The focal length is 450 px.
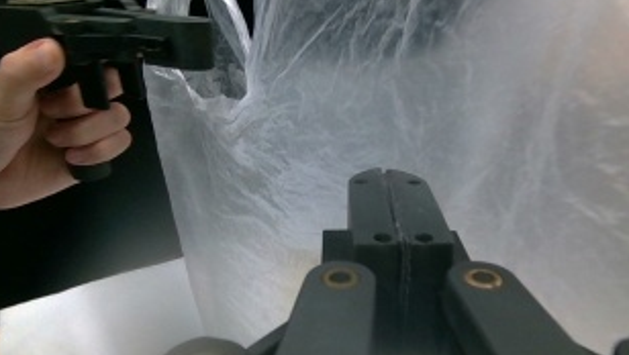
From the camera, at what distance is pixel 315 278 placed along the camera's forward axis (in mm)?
72

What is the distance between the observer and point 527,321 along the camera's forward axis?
59 mm

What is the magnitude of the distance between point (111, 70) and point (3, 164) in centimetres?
8.4

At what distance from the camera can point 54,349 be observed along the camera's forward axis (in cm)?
47.2

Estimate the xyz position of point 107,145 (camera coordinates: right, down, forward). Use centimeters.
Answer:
(-13.2, -2.0, 29.2)

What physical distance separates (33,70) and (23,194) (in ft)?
0.332

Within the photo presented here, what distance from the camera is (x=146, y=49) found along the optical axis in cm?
24.3

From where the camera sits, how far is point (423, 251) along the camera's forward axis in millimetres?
80

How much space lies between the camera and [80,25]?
233 mm

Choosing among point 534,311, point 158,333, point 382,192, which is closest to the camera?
point 534,311

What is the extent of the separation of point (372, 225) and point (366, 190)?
2.6 centimetres

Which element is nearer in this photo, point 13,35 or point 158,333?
point 13,35

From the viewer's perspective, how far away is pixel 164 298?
1.773 feet

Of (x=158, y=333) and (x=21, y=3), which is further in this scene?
(x=158, y=333)

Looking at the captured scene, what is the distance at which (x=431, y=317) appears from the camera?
8.1 centimetres

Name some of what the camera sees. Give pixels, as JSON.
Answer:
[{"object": "film", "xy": [544, 139]}]

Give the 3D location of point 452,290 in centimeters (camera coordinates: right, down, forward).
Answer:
(2.2, 1.8, 6.9)

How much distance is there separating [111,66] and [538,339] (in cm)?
27.3
